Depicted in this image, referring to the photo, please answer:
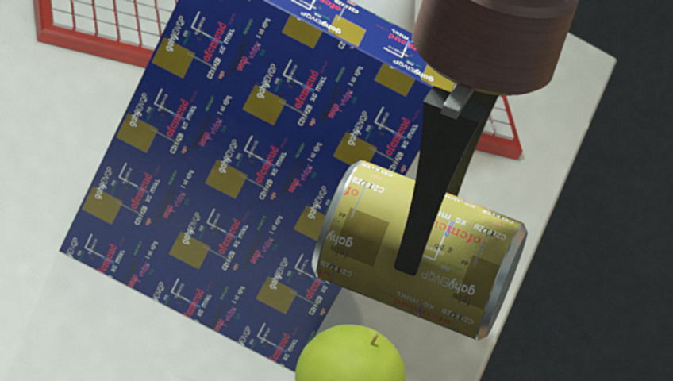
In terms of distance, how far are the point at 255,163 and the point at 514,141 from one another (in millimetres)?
466

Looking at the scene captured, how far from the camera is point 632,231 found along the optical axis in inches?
147.52

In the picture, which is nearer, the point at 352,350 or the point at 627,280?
the point at 352,350

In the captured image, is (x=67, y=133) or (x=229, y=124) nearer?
(x=229, y=124)

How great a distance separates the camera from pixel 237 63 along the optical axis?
6.153ft

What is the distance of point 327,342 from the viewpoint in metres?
1.941

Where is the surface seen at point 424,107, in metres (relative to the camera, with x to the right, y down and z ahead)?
(0.048, -0.045, 1.497)

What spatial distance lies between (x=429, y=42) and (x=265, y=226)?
0.459 m

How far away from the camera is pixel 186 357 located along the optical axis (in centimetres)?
196.6

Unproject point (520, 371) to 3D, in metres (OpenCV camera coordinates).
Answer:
(0.229, 0.226, 3.406)

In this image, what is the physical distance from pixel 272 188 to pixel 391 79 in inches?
5.14

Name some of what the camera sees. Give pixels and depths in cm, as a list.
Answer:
- can (449, 263): 156.7 cm

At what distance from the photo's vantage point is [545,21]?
1484mm

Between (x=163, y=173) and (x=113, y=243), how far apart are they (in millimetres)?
77

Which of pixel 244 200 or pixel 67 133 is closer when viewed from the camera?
pixel 244 200

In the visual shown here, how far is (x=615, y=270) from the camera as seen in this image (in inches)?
144.09

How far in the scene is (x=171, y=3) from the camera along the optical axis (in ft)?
7.444

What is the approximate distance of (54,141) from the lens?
2.092 metres
